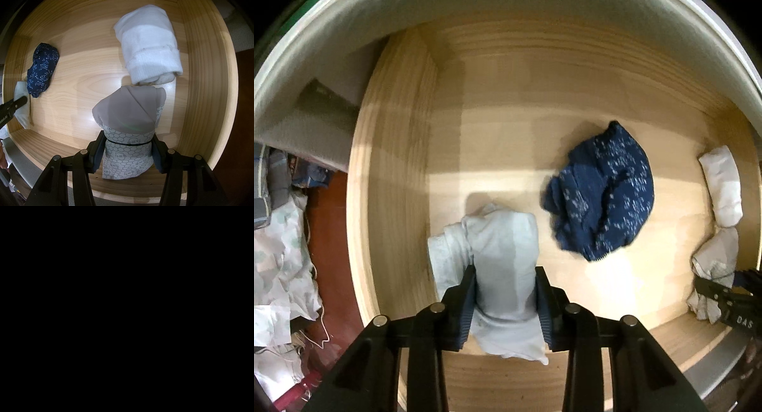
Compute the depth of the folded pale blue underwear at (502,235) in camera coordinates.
Roughly 10.6 centimetres.
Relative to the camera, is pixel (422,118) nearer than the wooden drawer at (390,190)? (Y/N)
N.
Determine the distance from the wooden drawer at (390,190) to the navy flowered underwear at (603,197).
Roughly 13.5 centimetres.
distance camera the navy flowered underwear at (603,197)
Roughly 12.1 centimetres.
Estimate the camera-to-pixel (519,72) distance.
Roughly 14.3 centimetres.
